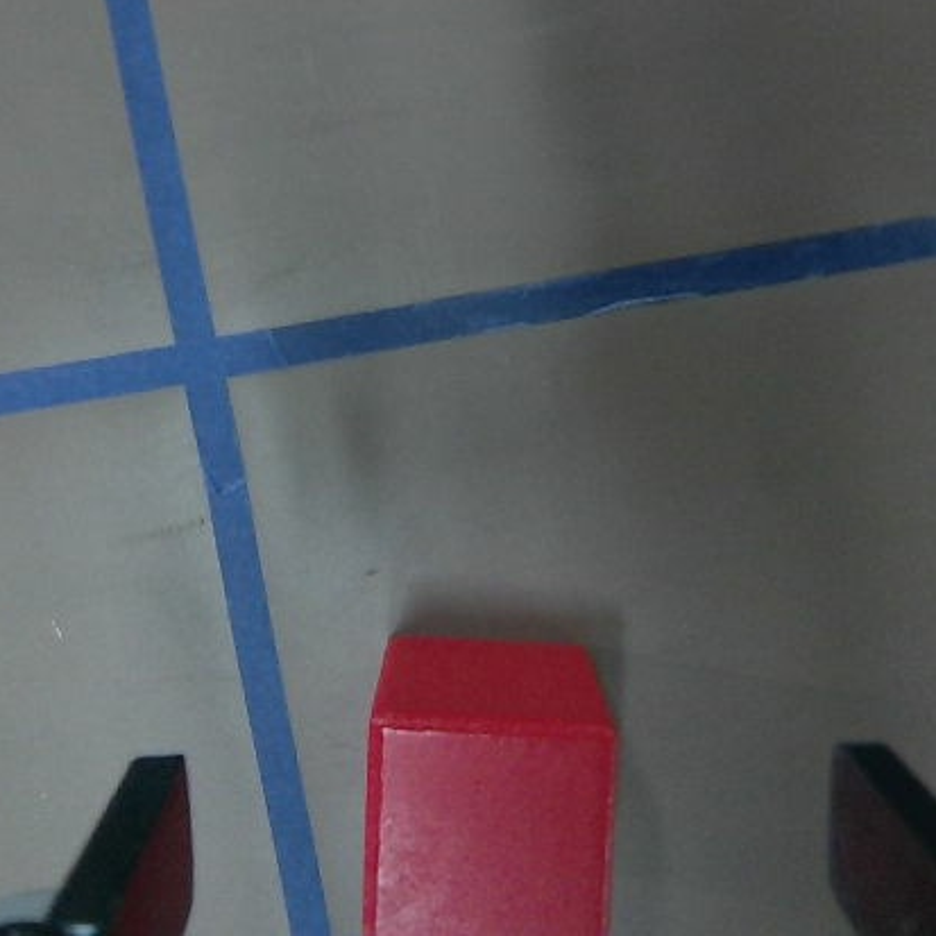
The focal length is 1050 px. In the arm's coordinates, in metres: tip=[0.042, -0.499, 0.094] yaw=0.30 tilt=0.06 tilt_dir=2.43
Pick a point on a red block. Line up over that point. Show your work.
Red block: at (492, 733)
Going straight down, the gripper lands at: (487, 609)
Offset right in the image ≈ -0.001 m
Offset up in the image ≈ -0.012 m
Image right, in the arm's axes = (cos(yaw), sin(yaw)) = (cos(0.30), sin(0.30)) = (0.955, 0.296)
Image up, in the arm's axes = (-sin(yaw), cos(yaw)) = (-0.296, 0.955)
Move = offset right × image right + offset up × image up = -0.001 × (0.955, 0.296) + (-0.012) × (-0.296, 0.955) = (0.003, -0.012) m
Goal = tip + move = (0.042, -0.499) + (0.003, -0.012) = (0.045, -0.511) m
Distance to move = √(0.003² + (-0.012)²) = 0.012 m
Lined up before moving (within 0.02 m)? 0.012 < 0.02, so yes
